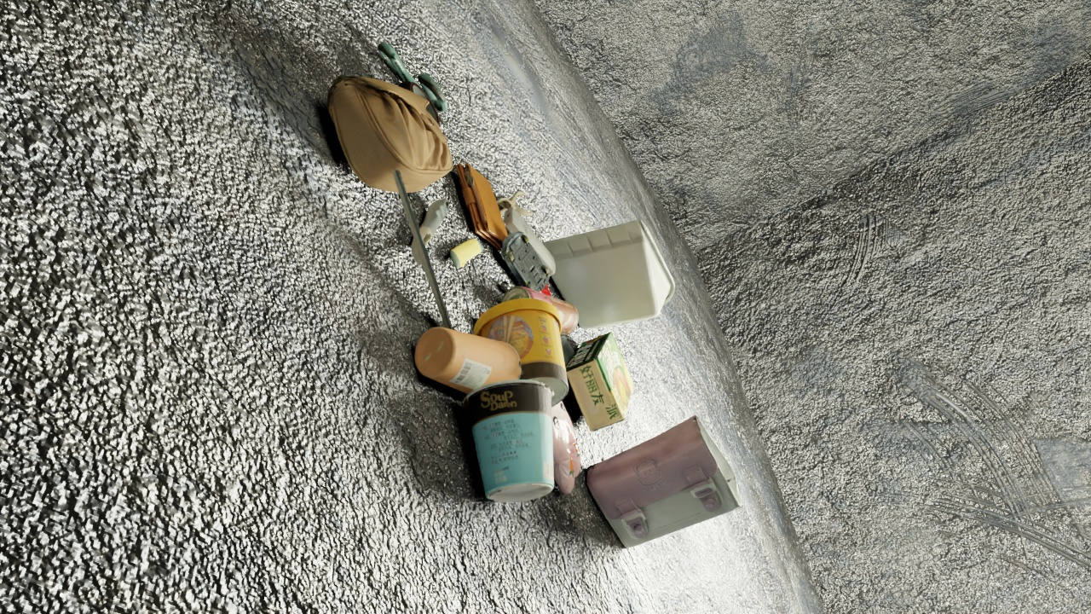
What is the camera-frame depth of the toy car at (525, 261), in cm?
131.0
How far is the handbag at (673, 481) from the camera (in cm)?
119.5
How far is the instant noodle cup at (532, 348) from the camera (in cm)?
102.2
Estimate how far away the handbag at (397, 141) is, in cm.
100.8
